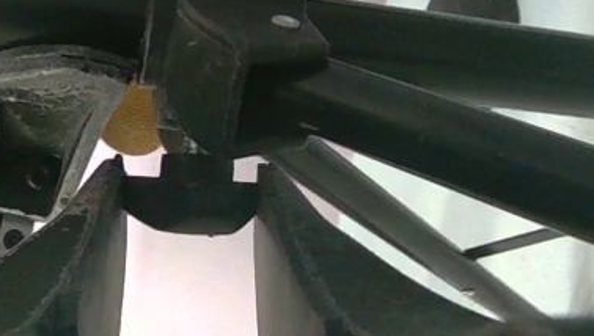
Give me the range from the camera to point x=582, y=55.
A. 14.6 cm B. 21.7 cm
A
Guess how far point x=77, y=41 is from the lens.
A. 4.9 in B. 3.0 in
A
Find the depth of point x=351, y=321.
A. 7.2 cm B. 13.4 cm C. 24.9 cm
A
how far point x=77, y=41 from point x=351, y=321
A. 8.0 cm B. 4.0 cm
A
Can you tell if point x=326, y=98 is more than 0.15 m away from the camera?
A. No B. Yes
A
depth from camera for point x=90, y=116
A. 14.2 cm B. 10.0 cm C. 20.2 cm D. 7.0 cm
A
